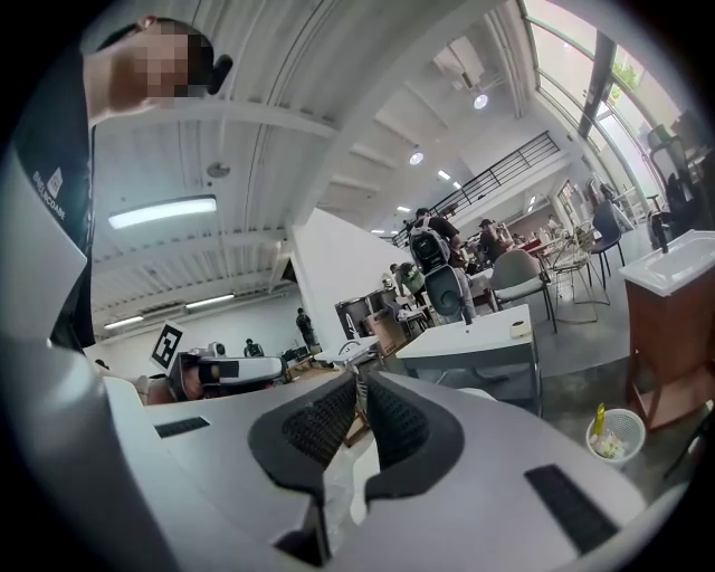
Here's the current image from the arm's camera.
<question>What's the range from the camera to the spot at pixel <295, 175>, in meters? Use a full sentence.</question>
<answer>Measured from the camera, the spot at pixel <295, 175> is 1.841 m away.</answer>
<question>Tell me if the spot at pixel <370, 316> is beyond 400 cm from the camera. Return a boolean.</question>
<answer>False</answer>
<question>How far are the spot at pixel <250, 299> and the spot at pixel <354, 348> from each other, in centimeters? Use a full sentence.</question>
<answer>The Euclidean distance from the spot at pixel <250, 299> to the spot at pixel <354, 348> measures 395.8 cm.</answer>
